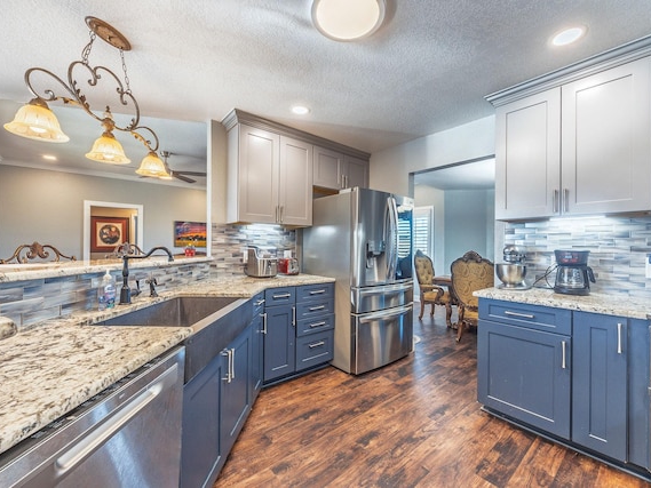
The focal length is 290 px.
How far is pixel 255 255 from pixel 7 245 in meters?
4.67

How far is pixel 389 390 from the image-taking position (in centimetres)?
241

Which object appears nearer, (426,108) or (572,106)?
(572,106)

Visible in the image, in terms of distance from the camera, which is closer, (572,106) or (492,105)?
(572,106)

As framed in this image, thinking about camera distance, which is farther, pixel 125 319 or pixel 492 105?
pixel 492 105

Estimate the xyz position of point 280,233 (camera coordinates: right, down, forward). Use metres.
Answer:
(-0.51, -0.12, 3.39)

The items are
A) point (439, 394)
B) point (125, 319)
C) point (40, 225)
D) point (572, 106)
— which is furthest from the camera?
point (40, 225)

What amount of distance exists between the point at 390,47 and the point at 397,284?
6.58 ft

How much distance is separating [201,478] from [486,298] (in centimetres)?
191

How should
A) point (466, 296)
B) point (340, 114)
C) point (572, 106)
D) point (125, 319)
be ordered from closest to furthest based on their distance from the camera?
point (125, 319)
point (572, 106)
point (340, 114)
point (466, 296)

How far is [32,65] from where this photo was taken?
2047mm

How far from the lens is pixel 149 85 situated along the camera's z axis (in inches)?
89.6

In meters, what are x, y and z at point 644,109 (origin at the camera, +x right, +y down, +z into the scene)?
(1.87, -0.79, 1.64)

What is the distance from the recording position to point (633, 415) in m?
1.45

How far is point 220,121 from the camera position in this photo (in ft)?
9.56

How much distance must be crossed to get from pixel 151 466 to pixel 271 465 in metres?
0.92

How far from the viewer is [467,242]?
6.09m

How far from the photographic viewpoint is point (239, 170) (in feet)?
9.05

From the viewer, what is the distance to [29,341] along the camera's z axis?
100 centimetres

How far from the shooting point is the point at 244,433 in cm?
186

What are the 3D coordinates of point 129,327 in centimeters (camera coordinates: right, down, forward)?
(-73, 31, 112)

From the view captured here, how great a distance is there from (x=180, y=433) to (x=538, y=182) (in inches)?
99.6

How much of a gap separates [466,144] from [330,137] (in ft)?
4.73
